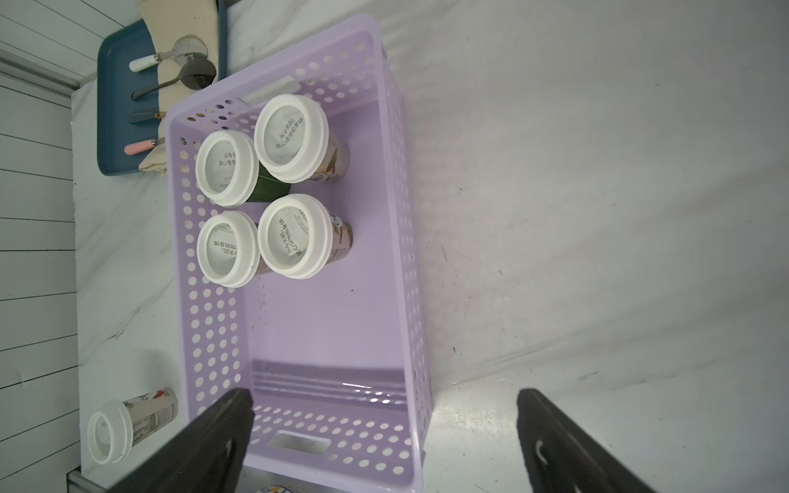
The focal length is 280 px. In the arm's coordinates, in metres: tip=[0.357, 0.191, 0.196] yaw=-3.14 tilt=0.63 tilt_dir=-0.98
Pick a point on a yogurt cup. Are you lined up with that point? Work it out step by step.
Yogurt cup: pixel (300, 149)
Where the gripper would land if lowered vertically: (456, 313)
Offset right in the picture ≈ -0.115 m
Offset up in the picture ≈ 0.131 m
Picture right, in the arm's axes = (cos(yaw), sin(yaw)) = (cos(-3.14), sin(-3.14)) = (-1.000, -0.002)
Picture up, in the arm's axes = (-sin(yaw), cos(yaw)) = (0.002, -1.000)
Move = offset right × picture right + offset up × picture up = -0.115 × (-1.000, -0.002) + 0.131 × (0.002, -1.000) = (0.115, -0.131) m
Target = tip + move = (0.357, 0.191) + (0.115, -0.131) = (0.472, 0.060) m
Length of the move = √(0.115² + (-0.131)²) = 0.174 m
Lined up (within 0.02 m)? 0.174 ≥ 0.02, so no
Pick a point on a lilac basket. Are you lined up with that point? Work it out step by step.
Lilac basket: pixel (319, 341)
Where the gripper would land if lowered vertically: (456, 313)
Offset right in the picture ≈ -0.155 m
Offset up in the picture ≈ -0.042 m
Picture right, in the arm's axes = (cos(yaw), sin(yaw)) = (cos(-3.14), sin(-3.14)) = (-1.000, -0.002)
Picture up, in the arm's axes = (-sin(yaw), cos(yaw)) = (0.002, -1.000)
Move = offset right × picture right + offset up × picture up = -0.155 × (-1.000, -0.002) + (-0.042) × (0.002, -1.000) = (0.155, 0.042) m
Target = tip + move = (0.357, 0.191) + (0.155, 0.042) = (0.512, 0.233) m
Length of the move = √(0.155² + 0.042²) = 0.161 m
Lined up (within 0.02 m)? 0.161 ≥ 0.02, so no
